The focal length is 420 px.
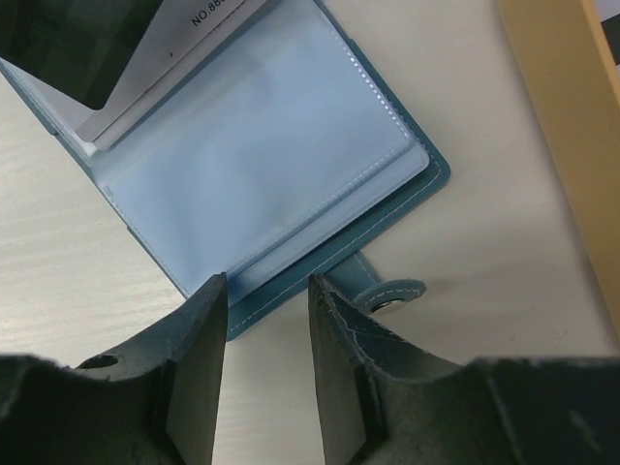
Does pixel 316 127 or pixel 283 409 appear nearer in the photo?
pixel 316 127

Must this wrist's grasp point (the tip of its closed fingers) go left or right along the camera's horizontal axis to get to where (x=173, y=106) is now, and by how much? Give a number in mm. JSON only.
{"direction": "left", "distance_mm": 31}

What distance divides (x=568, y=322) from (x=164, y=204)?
0.148m

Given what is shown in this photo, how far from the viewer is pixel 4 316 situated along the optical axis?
0.159 meters

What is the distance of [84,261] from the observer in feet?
0.510

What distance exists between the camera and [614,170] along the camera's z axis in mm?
115

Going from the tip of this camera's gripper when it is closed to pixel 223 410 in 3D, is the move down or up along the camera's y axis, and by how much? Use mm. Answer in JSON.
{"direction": "down", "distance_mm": 53}

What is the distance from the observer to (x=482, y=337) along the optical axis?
15.6cm

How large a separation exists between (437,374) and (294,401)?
105mm

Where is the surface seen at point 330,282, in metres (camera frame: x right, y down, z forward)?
(0.007, 0.018, 0.150)

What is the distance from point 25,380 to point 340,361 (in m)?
0.058

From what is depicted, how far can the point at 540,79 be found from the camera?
13.0 centimetres

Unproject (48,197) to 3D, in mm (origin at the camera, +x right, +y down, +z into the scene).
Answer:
(-101, -14, 152)

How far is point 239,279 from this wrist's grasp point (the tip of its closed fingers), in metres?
0.010

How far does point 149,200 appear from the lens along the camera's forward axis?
0.143 metres

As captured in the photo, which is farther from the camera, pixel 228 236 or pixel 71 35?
pixel 228 236

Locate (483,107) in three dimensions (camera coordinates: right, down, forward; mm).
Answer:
(58, -42, 146)

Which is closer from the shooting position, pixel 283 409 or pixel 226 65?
pixel 226 65

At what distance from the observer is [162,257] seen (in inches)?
5.70

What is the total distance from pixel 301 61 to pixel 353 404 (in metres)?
0.108

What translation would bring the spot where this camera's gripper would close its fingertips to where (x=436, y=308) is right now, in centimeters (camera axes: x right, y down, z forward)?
(6.1, 1.0, 0.7)

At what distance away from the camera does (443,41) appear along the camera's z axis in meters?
0.144

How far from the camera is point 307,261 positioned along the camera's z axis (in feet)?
0.484

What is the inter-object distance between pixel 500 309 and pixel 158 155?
13.2 cm

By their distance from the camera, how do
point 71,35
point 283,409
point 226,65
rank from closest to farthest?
point 71,35, point 226,65, point 283,409

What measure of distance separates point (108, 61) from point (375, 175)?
0.282 ft

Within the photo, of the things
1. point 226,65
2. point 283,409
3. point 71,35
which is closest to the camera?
point 71,35
